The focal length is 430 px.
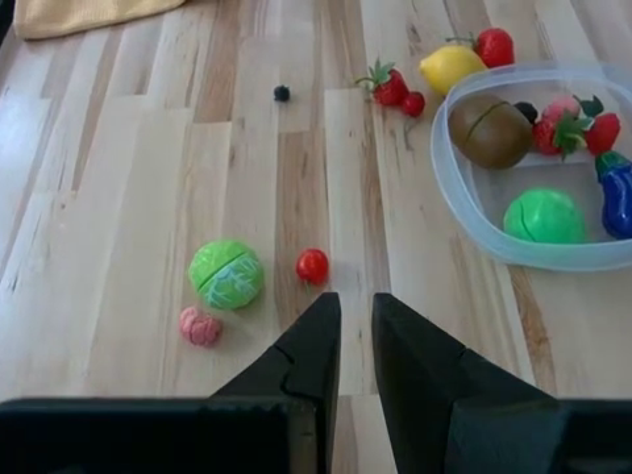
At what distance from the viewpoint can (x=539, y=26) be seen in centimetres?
42.1

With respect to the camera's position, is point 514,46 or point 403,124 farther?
point 514,46

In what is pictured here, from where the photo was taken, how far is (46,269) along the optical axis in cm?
34.4

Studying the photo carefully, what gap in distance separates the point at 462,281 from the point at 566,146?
0.14 meters

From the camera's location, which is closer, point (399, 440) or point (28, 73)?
point (399, 440)

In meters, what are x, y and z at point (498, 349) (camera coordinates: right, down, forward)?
(0.124, 0.077, 0.286)

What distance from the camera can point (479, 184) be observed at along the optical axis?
34.4cm

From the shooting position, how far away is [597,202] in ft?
1.07

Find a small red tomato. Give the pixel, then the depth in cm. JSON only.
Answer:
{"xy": [311, 267], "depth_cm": 31.1}

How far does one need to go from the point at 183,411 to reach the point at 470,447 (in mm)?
39

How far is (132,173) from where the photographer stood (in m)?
0.38

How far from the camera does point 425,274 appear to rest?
314 millimetres

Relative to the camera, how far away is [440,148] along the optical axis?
35.2 cm

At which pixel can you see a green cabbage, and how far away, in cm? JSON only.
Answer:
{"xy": [224, 274], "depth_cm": 29.2}

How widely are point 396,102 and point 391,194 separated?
9.3 cm

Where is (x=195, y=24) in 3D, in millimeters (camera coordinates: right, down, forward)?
(-131, -231, 466)

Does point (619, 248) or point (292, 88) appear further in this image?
point (292, 88)

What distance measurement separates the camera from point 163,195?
1.203 feet

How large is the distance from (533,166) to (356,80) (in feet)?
0.58

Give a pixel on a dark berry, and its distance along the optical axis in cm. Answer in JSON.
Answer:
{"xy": [282, 94], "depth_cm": 39.9}
